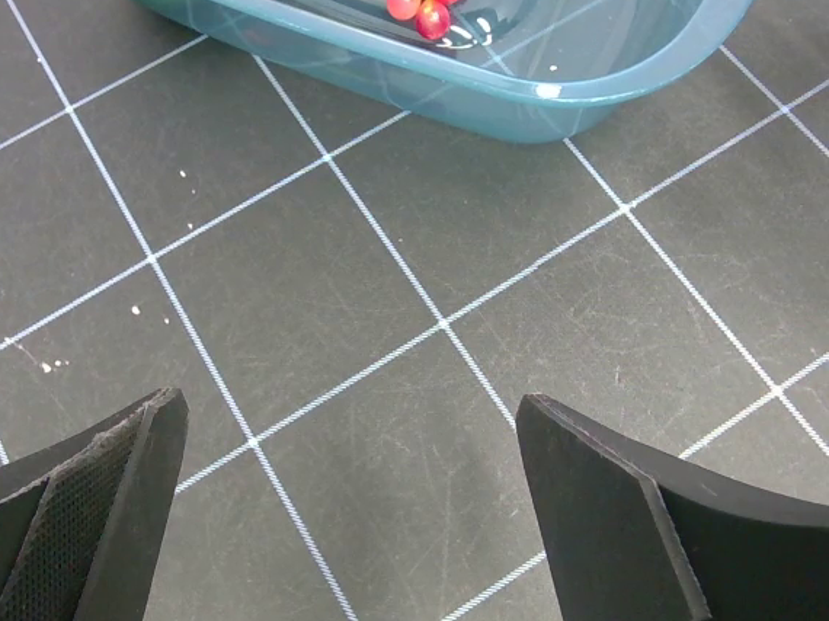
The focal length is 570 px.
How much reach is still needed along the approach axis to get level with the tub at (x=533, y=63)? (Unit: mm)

230

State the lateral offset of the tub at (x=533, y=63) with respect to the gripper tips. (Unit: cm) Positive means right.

9.7

